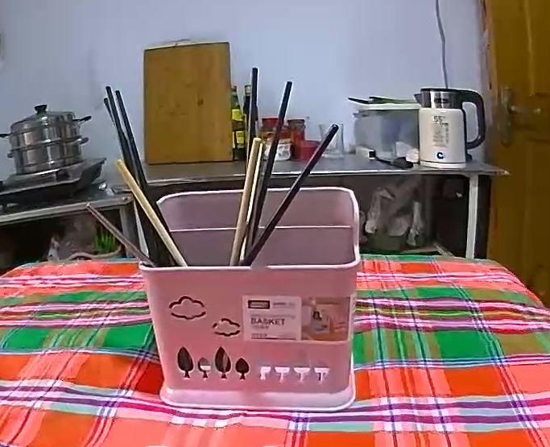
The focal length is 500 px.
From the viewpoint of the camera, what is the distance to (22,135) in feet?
4.705

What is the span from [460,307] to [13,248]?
4.875 feet

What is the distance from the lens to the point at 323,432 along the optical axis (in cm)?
30.6

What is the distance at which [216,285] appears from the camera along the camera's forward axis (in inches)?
12.58

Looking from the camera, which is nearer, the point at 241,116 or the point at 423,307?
the point at 423,307

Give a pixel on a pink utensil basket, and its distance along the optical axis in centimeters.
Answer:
[258,323], 32.6 centimeters

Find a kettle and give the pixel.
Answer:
[448, 126]

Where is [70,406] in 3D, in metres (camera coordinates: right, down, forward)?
(-0.156, 0.136, 0.336)

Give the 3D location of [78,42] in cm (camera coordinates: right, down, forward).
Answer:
(-70.1, -72.1, 169.2)

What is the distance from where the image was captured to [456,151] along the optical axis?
1401 millimetres

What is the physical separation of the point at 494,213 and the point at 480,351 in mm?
1295

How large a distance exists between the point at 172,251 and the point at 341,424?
168 millimetres

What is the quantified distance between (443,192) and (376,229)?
28.5 cm

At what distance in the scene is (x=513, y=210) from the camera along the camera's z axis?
155.0cm

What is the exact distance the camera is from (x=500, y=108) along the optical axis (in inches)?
58.03

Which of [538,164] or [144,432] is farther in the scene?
[538,164]

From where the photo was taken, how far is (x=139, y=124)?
5.854 ft

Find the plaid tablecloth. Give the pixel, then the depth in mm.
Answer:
(496,444), 277 mm

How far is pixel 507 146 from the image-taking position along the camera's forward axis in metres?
1.502

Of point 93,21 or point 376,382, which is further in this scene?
point 93,21
